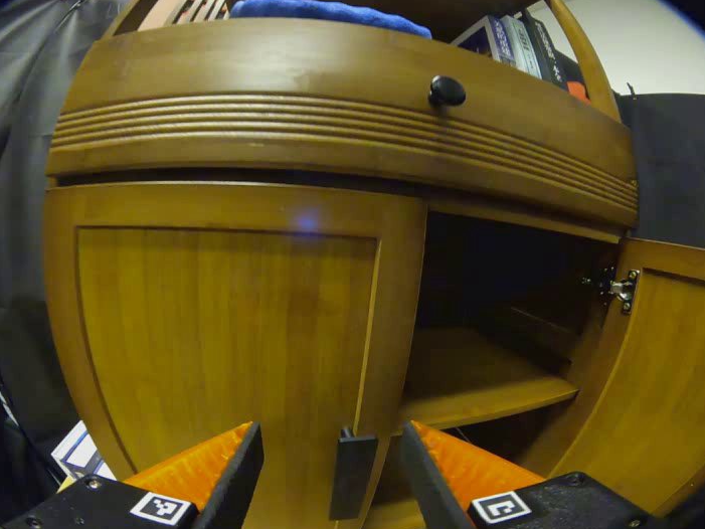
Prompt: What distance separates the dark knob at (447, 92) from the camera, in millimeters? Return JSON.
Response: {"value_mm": 174}

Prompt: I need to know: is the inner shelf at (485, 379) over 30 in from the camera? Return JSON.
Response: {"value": false}

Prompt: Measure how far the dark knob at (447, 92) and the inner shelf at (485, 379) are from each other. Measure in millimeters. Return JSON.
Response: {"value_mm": 340}

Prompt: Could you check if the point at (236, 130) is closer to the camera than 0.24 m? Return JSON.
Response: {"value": true}

